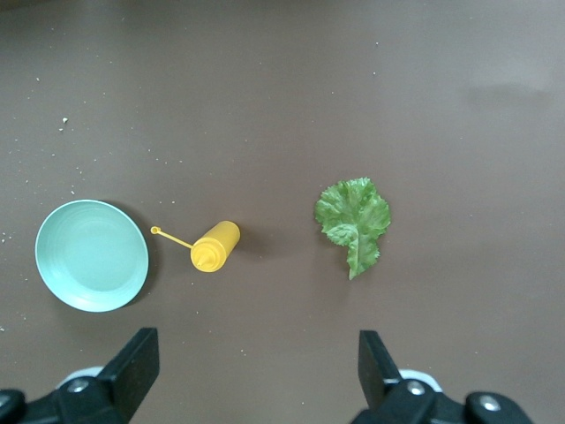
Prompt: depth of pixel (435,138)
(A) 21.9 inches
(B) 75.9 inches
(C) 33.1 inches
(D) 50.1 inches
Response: A

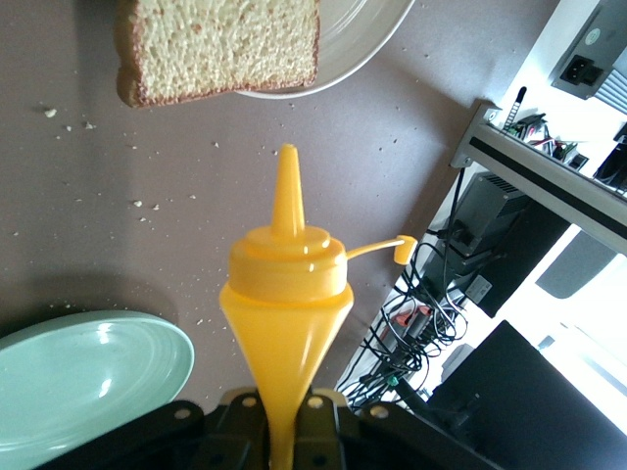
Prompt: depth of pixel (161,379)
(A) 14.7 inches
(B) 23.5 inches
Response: A

